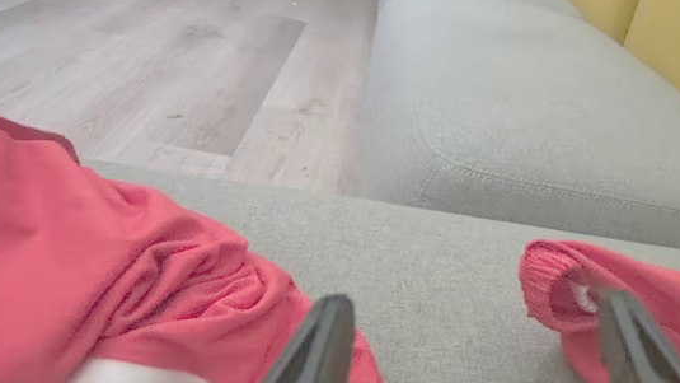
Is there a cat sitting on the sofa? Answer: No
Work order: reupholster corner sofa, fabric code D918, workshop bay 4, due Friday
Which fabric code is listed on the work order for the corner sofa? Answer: D918
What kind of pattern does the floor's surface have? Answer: Wood-grain planks
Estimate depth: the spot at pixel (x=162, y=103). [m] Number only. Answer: 1.49
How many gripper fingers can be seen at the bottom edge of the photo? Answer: Two
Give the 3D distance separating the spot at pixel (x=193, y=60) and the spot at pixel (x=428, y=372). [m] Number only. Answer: 1.63
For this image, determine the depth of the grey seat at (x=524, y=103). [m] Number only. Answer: 0.74
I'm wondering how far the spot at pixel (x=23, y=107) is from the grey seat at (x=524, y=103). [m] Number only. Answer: 1.03
